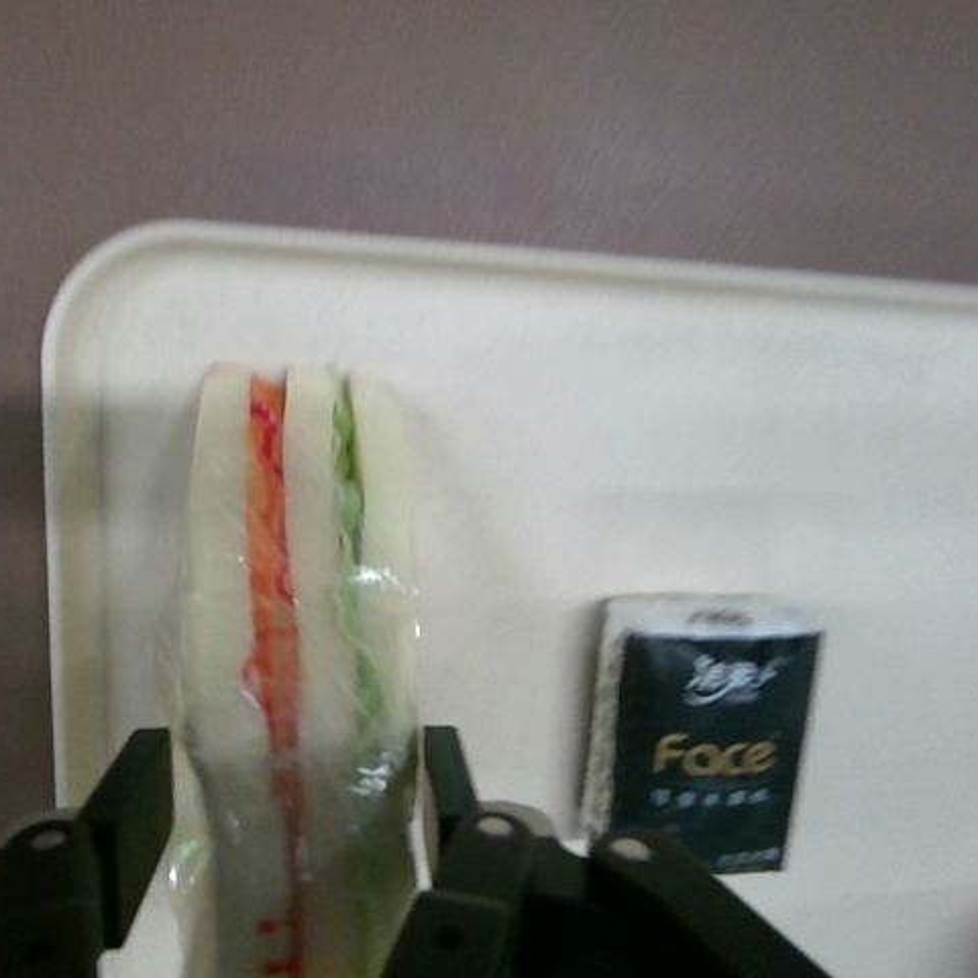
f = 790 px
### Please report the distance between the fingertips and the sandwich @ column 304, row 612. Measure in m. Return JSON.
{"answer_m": 0.032}

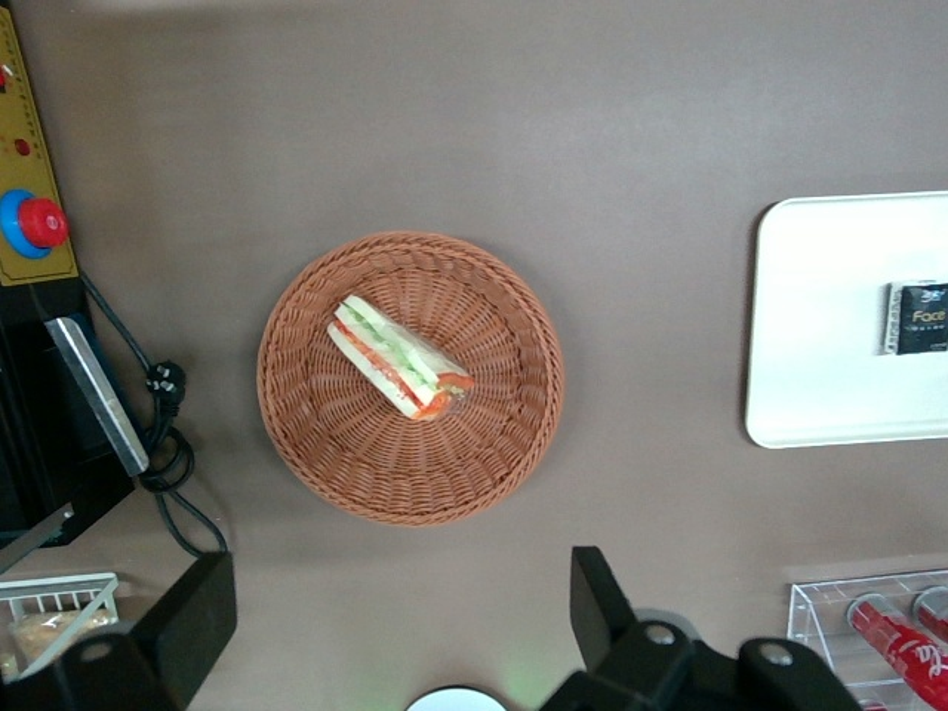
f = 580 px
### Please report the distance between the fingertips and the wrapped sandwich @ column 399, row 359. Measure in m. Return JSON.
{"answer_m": 0.357}

